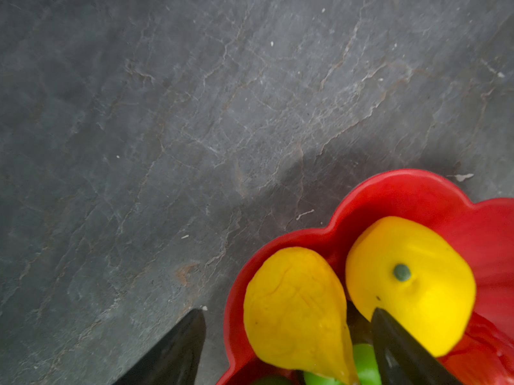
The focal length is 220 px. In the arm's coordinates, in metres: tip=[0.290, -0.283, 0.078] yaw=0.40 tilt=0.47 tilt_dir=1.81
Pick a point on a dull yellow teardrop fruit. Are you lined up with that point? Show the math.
Dull yellow teardrop fruit: at (293, 313)
Where the gripper would land: (287, 319)
Error right in the image ≈ 0.003 m
Error up in the image ≈ 0.002 m
Image right, in the arm's axes = (cos(yaw), sin(yaw)) = (cos(0.40), sin(0.40)) = (0.921, 0.389)
Image up, in the arm's axes = (-sin(yaw), cos(yaw)) = (-0.389, 0.921)
Move = error right × image right + error up × image up = 0.003 × (0.921, 0.389) + 0.002 × (-0.389, 0.921) = (0.002, 0.003) m
Goal = tip + move = (0.290, -0.283) + (0.002, 0.003) = (0.292, -0.280) m
Length of the move = √(0.002² + 0.003²) = 0.004 m
Lined up (within 0.02 m)? 0.004 < 0.02, so yes
